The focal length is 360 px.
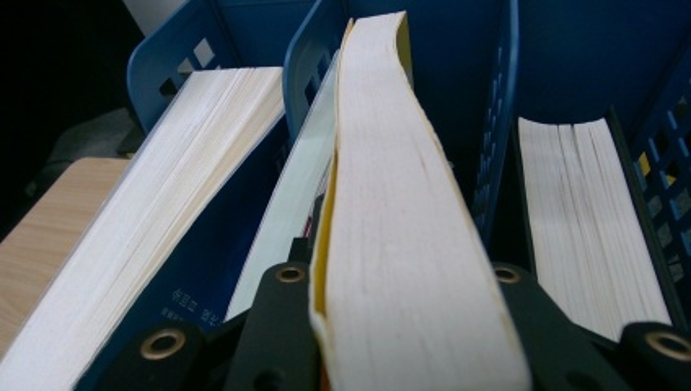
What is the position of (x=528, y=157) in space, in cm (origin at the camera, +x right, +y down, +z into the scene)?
(8.7, -1.8, 16.6)

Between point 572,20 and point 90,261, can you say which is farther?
point 572,20

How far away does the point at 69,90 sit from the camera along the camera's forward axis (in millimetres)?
1470

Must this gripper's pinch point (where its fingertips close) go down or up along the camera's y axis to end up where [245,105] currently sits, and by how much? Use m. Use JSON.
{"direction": "up", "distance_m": 0.051}

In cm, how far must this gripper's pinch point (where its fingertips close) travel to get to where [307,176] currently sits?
3.8

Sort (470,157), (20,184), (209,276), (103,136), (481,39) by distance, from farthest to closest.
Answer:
(103,136)
(20,184)
(470,157)
(481,39)
(209,276)

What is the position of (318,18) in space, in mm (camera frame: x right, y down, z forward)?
(-12, -81, 161)

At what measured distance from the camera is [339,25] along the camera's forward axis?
188 millimetres

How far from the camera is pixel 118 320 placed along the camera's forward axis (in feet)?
0.374

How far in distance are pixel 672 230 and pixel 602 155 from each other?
0.155 ft

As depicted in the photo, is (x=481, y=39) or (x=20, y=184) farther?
(x=20, y=184)

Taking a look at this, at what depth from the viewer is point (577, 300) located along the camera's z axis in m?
0.124

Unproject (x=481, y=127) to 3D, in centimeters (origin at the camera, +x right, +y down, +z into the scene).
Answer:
(8.9, -4.4, 22.9)

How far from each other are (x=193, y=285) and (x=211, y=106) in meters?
0.088

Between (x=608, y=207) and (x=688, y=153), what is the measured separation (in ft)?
0.171

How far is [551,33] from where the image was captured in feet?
0.569

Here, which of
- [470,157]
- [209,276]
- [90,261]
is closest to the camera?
[90,261]

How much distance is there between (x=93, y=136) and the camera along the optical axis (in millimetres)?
1630

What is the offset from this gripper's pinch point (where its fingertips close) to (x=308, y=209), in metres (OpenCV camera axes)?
(-0.022, -0.001, 0.015)

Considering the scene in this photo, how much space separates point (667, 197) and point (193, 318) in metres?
0.222

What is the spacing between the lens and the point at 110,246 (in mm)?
133

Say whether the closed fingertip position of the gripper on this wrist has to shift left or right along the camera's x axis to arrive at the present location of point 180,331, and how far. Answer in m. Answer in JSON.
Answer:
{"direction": "left", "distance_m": 0.039}

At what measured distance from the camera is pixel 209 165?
15.1 centimetres

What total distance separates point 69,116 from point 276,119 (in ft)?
5.901

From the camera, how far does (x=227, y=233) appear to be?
157 mm

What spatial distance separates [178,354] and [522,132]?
0.174m

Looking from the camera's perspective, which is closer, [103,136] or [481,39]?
[481,39]
